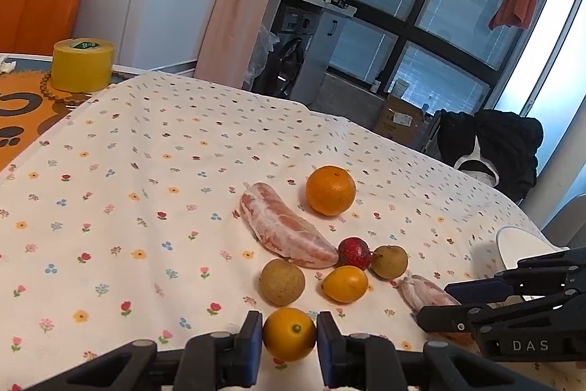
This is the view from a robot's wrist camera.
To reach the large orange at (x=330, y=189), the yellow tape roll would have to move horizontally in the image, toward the right.
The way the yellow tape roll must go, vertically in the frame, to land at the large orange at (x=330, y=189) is down.
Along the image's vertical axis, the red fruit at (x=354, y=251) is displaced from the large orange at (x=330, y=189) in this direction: down.
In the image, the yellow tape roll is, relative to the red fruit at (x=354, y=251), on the left.
